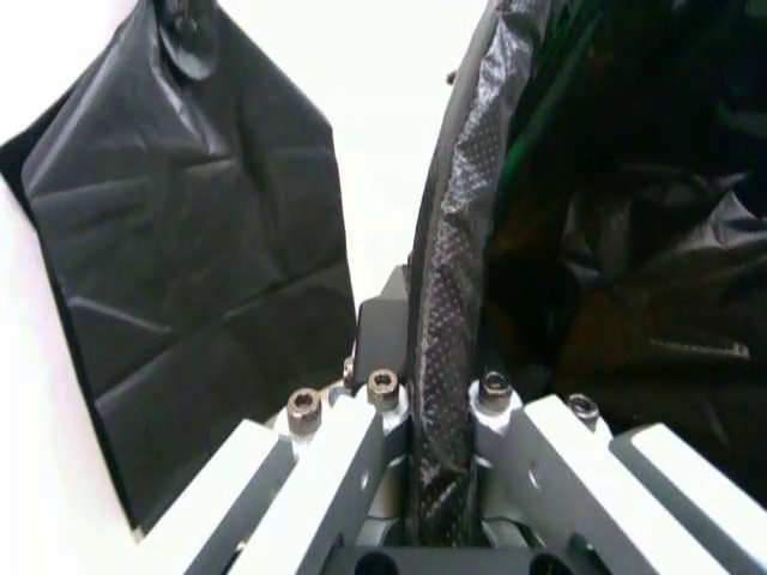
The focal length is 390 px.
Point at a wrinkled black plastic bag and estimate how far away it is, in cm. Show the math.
Location: (176, 182)
Endpoints: (57, 295), (339, 193)
Size in the image = sqrt((339 - 57)^2 + (295 - 193)^2) = 300 px
Actual size: about 29.6 cm
Depth = focal length * actual size / size in the image = 390 * 29.6 / 300 = 38.5 cm
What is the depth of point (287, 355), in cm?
46.8
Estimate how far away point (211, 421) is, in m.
0.40
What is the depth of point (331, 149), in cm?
48.6
